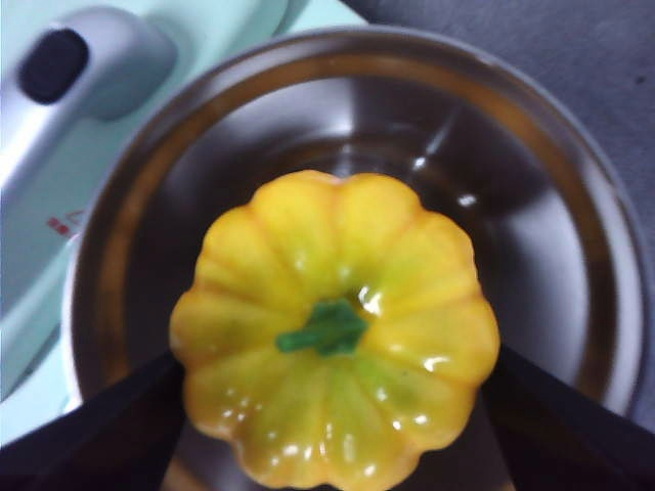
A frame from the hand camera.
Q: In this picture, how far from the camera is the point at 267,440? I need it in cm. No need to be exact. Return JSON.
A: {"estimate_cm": 9}
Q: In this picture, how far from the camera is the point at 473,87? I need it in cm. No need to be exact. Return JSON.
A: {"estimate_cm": 13}
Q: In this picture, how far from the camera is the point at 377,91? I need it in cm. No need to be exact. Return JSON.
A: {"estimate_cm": 14}
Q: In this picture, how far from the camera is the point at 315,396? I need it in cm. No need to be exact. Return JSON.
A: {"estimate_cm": 10}
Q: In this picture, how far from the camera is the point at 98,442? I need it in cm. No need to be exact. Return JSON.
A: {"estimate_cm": 8}
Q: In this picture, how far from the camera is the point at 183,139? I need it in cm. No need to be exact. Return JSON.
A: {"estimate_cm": 14}
